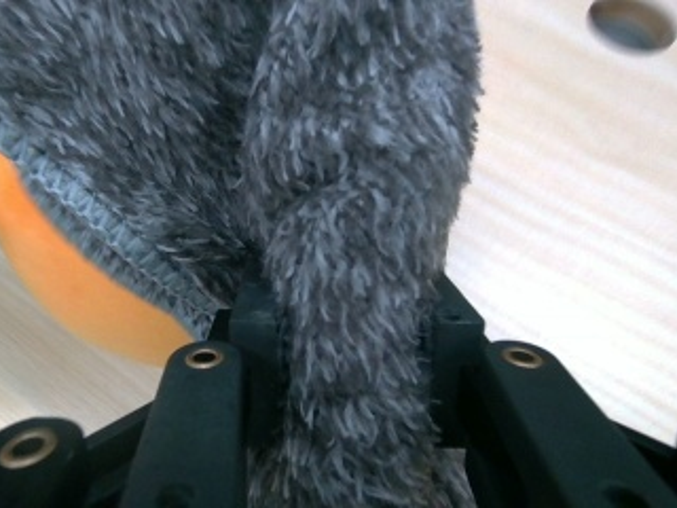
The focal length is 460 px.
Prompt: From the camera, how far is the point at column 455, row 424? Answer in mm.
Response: Looks like 81 millimetres.

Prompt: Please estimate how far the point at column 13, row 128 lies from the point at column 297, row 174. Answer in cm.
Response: Approximately 5.2 centimetres.

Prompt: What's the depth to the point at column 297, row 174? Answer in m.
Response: 0.079 metres, roughly.

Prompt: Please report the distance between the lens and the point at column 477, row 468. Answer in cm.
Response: The depth is 7.3 centimetres.

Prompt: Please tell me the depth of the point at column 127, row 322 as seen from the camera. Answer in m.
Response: It's 0.099 metres away.

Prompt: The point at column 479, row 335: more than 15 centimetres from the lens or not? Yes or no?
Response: no

